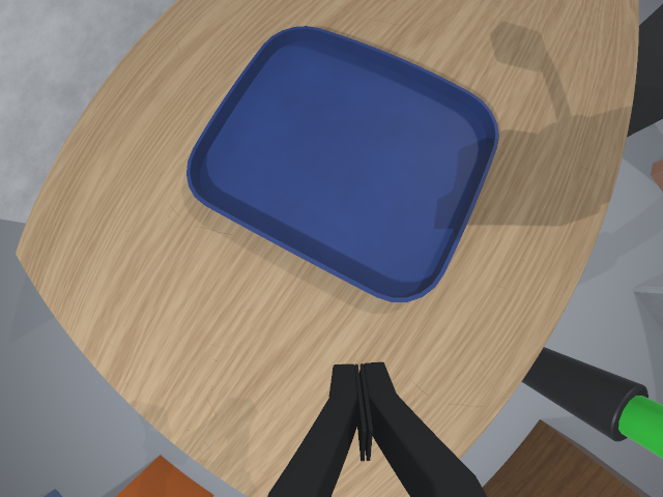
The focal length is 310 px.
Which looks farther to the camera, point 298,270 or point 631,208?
point 631,208

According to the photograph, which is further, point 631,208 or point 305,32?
point 631,208

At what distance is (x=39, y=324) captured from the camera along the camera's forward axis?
1.21m

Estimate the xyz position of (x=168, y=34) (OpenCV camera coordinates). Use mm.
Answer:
(-236, -309, 335)

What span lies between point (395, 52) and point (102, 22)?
50.5 centimetres

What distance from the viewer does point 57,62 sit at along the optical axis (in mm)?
314

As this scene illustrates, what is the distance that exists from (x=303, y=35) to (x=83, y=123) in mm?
340

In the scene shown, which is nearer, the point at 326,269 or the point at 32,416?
the point at 326,269

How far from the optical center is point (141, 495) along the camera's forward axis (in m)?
0.84

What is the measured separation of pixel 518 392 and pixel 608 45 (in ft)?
4.20

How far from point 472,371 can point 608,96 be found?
17.57 inches

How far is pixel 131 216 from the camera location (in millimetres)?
319

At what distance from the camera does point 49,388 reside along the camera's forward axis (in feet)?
3.88

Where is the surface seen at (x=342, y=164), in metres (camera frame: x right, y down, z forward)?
(0.011, -0.085, 0.306)

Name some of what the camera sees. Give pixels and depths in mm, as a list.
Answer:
- tray (347, 159): 306 mm

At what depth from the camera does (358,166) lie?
1.001 feet

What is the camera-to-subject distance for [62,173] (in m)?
0.33

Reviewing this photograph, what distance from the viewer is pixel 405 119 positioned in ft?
1.00
